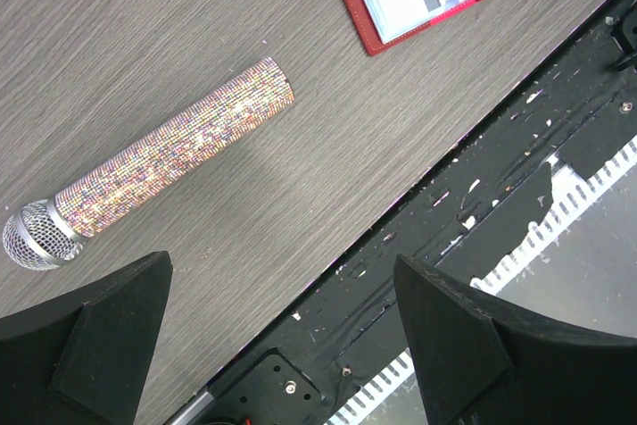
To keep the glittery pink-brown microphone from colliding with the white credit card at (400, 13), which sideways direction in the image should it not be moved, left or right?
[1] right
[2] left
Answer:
1
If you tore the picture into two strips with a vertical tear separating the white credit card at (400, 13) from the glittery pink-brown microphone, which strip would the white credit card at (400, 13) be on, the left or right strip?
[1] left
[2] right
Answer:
2
